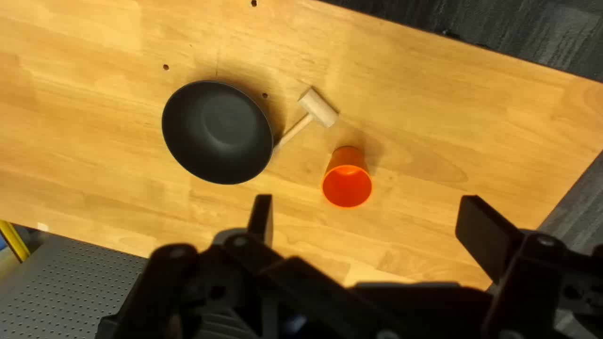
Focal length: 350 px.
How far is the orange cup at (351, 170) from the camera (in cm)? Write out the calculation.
Real span ≈ 9.5 cm
Endpoints: (339, 206), (359, 150)
Span in the image = √((359 - 339)² + (206 - 150)²) = 59 px
Distance from the camera = focal length × real span / span in the image = 350 × 9.5 / 59 = 56.4 cm
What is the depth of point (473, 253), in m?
0.146
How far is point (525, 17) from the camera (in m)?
1.082
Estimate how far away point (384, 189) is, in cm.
60.5
